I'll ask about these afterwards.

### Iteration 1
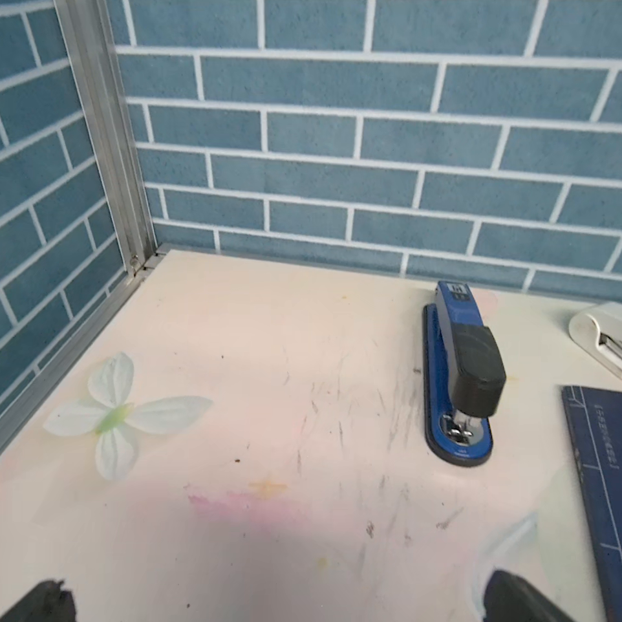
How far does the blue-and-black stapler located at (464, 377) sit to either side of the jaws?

right 11.0 cm


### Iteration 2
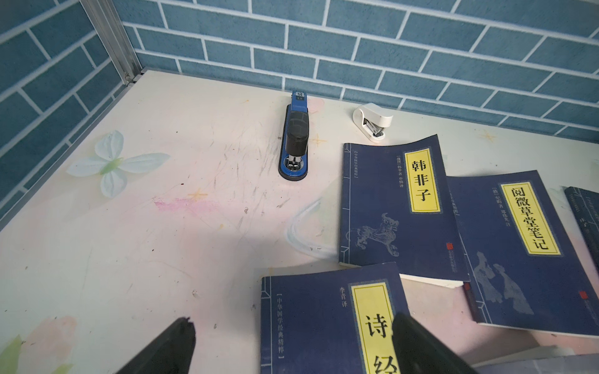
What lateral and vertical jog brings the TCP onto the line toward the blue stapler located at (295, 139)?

right 0.3 cm; up 3.6 cm

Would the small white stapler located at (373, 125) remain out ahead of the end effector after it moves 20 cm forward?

yes

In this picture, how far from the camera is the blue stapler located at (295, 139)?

24.8 cm


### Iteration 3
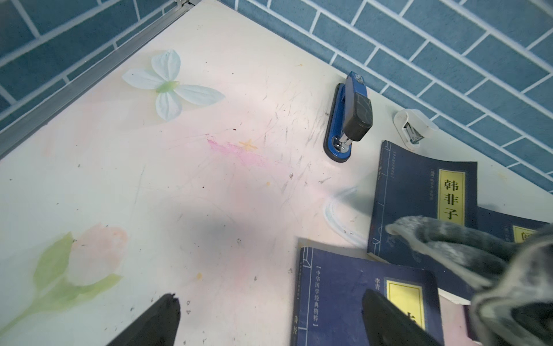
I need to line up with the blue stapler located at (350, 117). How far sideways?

right 9.9 cm

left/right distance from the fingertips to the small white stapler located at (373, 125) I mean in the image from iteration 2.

right 12.9 cm

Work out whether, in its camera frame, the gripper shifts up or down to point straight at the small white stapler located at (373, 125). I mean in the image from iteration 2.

up

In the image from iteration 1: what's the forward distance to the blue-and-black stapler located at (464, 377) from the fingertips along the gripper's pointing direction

15.5 cm

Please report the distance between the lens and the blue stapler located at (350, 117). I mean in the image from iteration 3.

23.8 cm

